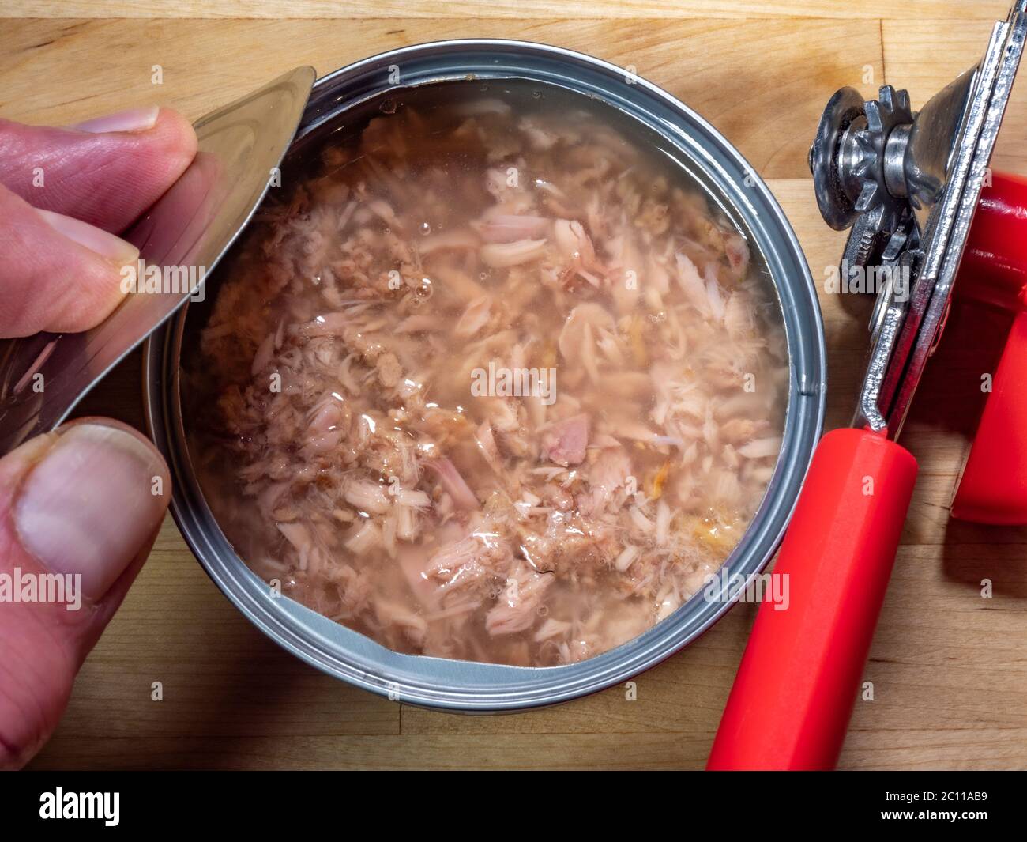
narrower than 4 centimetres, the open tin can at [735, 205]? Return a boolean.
false
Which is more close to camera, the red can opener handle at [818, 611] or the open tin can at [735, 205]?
the red can opener handle
